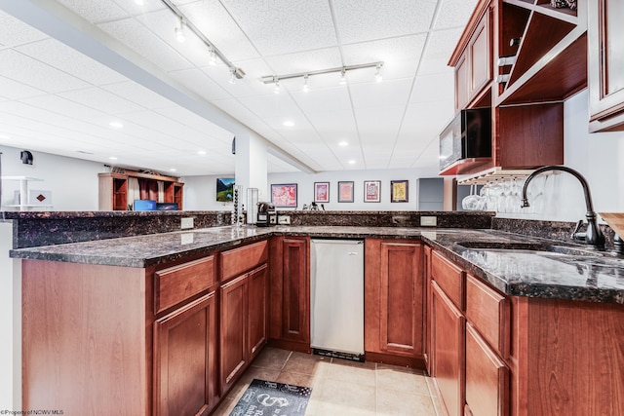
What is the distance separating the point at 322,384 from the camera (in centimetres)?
173

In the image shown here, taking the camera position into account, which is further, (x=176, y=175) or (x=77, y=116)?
(x=176, y=175)

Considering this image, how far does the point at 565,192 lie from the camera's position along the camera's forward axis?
146 centimetres

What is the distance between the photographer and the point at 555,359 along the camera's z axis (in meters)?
0.68

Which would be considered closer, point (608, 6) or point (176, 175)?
point (608, 6)

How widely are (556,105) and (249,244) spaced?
6.42ft

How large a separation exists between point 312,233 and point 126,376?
133cm

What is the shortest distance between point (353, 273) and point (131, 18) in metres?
2.23

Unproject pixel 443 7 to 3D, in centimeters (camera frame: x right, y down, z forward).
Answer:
(78, -119, 162)

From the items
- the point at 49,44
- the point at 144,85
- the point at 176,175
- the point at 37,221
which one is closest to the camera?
the point at 37,221

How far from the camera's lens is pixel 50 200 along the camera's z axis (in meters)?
6.11

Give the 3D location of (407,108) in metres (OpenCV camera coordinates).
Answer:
(1.14, -1.19, 3.27)

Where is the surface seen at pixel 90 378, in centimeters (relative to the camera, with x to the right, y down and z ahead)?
(-88, 68, 109)

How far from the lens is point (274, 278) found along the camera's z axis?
2.12m

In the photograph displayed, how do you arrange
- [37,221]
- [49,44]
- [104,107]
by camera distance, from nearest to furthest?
[37,221], [49,44], [104,107]

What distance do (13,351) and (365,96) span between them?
123 inches

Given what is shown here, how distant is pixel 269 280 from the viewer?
212 centimetres

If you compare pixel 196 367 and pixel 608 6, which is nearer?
pixel 608 6

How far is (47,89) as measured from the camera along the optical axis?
276 centimetres

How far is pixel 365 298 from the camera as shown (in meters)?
1.97

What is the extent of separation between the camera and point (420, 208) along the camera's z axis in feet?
26.6

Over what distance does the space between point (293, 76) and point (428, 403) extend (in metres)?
2.59

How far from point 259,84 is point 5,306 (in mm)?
2318
